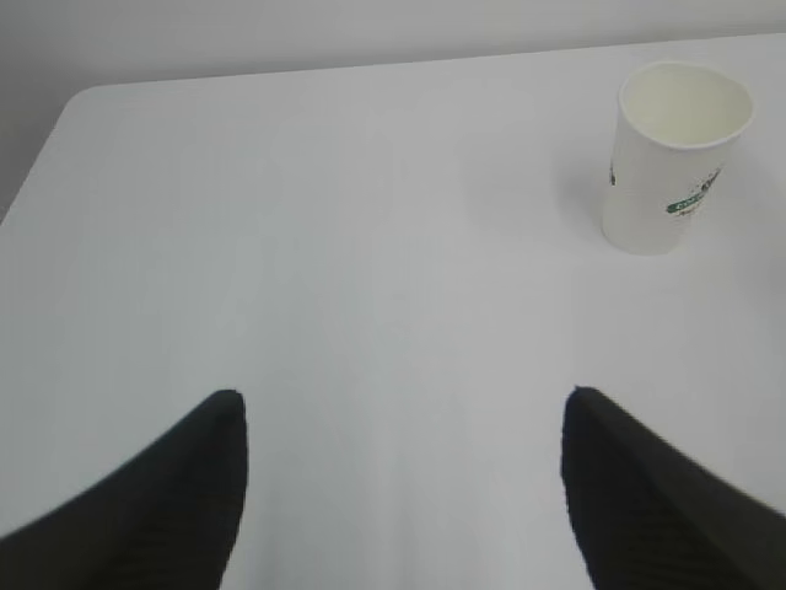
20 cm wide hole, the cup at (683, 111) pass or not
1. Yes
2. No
1. Yes
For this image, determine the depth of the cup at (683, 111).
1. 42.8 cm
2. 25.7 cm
1. 42.8 cm
